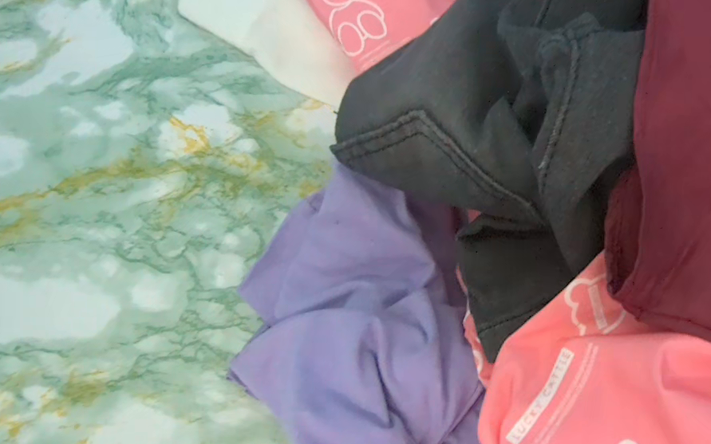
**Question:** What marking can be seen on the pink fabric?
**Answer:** It has white printed outlines and lettering.

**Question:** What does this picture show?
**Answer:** A heap of crumpled clothes or fabrics in purple, black, pink, maroon and off-white lies on a green and white marbled surface.

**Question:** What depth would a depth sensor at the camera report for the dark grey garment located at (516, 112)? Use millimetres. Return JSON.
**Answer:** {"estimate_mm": 240}

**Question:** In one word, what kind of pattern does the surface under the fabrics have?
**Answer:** Marbled

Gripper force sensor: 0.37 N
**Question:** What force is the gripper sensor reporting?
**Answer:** The gripper force sensor reads 0.37 N.

